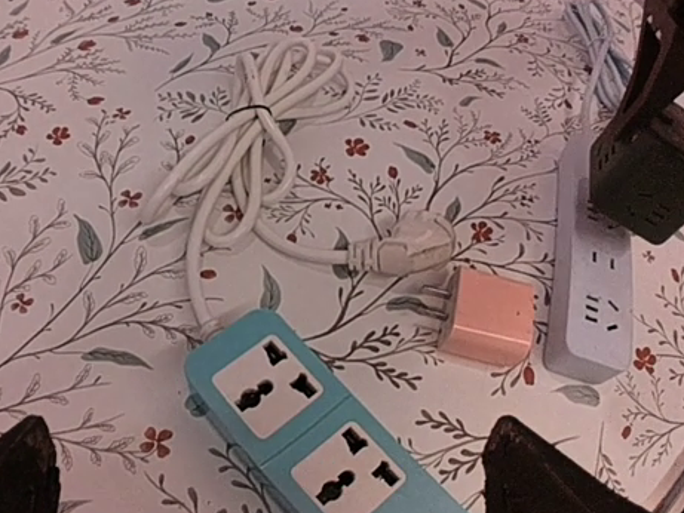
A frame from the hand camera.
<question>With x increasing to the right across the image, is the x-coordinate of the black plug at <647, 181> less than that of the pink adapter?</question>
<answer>no</answer>
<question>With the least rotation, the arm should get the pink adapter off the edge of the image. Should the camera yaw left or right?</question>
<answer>left</answer>
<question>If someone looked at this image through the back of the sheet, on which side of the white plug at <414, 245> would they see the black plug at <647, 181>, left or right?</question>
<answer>left</answer>
